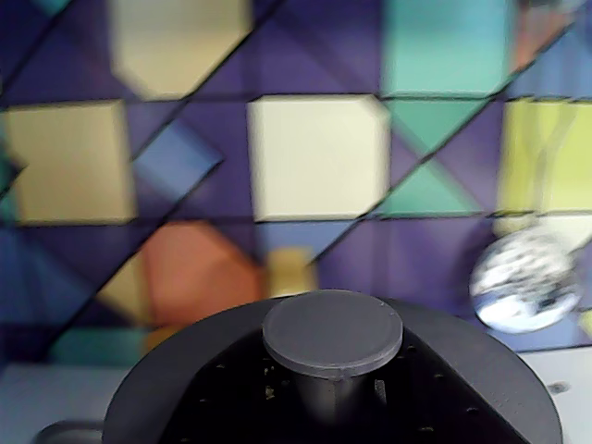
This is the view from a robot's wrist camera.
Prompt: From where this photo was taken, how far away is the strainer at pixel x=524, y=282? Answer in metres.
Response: 0.311m

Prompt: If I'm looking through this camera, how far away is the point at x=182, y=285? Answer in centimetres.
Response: 31.4cm

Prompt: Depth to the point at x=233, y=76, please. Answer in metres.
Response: 0.276m

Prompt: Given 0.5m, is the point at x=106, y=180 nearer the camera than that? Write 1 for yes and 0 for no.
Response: 1

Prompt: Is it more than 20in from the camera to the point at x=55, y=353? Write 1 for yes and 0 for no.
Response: 0

